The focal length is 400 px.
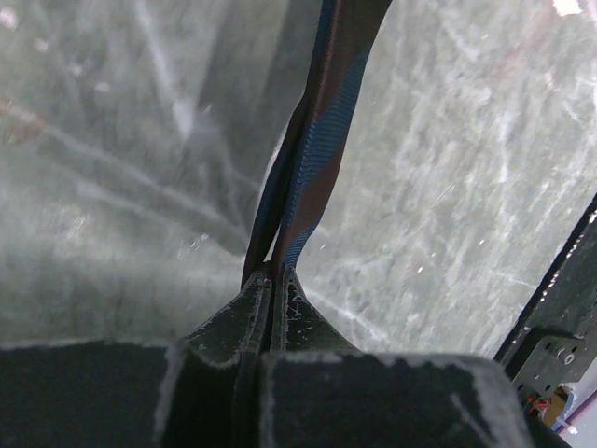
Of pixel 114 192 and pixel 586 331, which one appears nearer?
pixel 114 192

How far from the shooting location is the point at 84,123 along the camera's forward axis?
0.442 feet

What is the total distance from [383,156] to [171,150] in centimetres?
9.5

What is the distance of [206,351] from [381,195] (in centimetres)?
14.3

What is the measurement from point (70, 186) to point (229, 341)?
0.325 ft

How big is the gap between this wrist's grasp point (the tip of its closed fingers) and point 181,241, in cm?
4.6

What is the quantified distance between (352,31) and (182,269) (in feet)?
0.380

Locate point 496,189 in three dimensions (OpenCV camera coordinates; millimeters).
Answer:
(112, -19, 228)

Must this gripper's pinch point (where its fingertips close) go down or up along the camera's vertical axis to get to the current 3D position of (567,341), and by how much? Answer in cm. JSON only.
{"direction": "down", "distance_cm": 7.6}

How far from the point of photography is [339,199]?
188 millimetres

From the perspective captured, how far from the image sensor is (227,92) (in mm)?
149

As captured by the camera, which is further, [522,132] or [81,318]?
[522,132]

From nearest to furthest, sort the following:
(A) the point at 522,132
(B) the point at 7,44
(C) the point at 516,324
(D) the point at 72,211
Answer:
(B) the point at 7,44
(D) the point at 72,211
(A) the point at 522,132
(C) the point at 516,324

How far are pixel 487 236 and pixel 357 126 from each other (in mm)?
120

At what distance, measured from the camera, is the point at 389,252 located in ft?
0.705

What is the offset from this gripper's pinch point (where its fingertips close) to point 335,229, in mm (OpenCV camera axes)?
(25, -16, 45)

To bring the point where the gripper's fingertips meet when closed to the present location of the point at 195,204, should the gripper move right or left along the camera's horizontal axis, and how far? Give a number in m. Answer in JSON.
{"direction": "left", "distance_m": 0.034}

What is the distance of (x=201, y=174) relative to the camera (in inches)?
6.20

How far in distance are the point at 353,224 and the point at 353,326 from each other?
65 millimetres

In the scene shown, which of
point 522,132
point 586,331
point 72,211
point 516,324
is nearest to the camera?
point 72,211

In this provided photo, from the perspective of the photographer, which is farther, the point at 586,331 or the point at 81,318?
the point at 586,331

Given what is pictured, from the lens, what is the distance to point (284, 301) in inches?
4.05

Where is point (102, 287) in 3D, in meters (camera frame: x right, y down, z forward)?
(-0.079, 0.026, 0.161)

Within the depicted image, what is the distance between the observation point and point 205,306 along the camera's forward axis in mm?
183

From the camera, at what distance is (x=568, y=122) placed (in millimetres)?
228

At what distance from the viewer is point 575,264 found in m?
0.292

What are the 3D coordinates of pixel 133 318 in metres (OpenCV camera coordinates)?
(-0.071, 0.041, 0.172)
